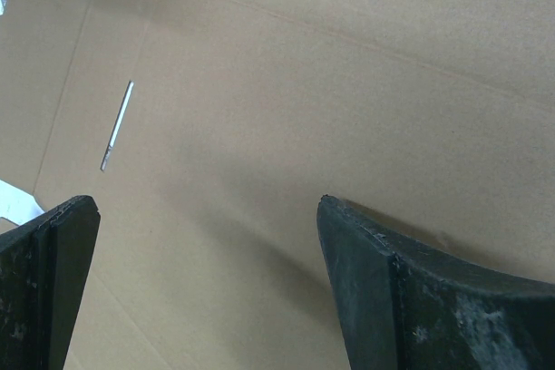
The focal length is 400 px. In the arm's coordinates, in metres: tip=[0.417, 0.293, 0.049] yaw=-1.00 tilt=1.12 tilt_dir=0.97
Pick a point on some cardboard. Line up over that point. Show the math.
Cardboard: pixel (365, 70)
Spot straight below the gripper: (255, 202)
Offset right in the image ~ 0.052 m
Offset up in the image ~ 0.050 m
Image right, in the arm's axes = (cos(yaw), sin(yaw)) = (cos(-1.00), sin(-1.00)) = (0.540, -0.841)
Image up, in the arm's axes = (-sin(yaw), cos(yaw)) = (0.841, 0.540)
Move = offset right * image right + offset up * image up = 0.052 * (0.540, -0.841) + 0.050 * (0.841, 0.540) = (0.070, -0.017) m
Target = tip + move = (0.417, 0.293) + (0.070, -0.017) = (0.487, 0.276) m
Distance to move = sqrt(0.070**2 + (-0.017)**2) = 0.072 m
Lined up to begin with (within 0.02 m)? 0.072 >= 0.02, so no
